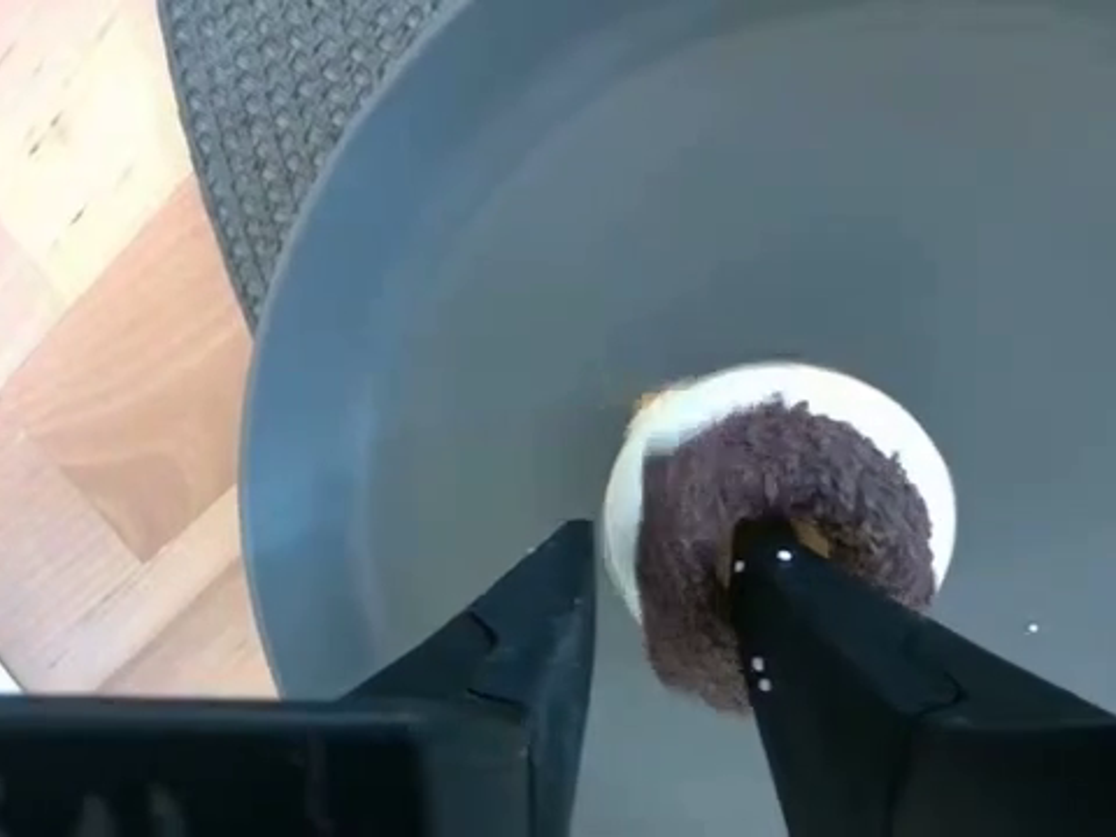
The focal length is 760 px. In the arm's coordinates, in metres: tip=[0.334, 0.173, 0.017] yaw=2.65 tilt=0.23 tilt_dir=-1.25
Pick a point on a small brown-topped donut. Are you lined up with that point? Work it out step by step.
Small brown-topped donut: pixel (810, 461)
Going straight down, the gripper lands at: (643, 558)
Offset right in the picture ~ 0.021 m
Offset up in the picture ~ 0.018 m
Picture right, in the arm's axes = (cos(yaw), sin(yaw)) = (cos(2.65), sin(2.65)) = (-0.882, 0.472)
Picture up, in the arm's axes = (-sin(yaw), cos(yaw)) = (-0.472, -0.882)
Move = offset right * picture right + offset up * picture up = 0.021 * (-0.882, 0.472) + 0.018 * (-0.472, -0.882) = (-0.027, -0.006) m
New position = tip + move = (0.334, 0.173) + (-0.027, -0.006) = (0.307, 0.167) m
Distance to move = sqrt((-0.027)**2 + (-0.006)**2) = 0.028 m
Lined up (within 0.02 m)? 0.028 >= 0.02, so no
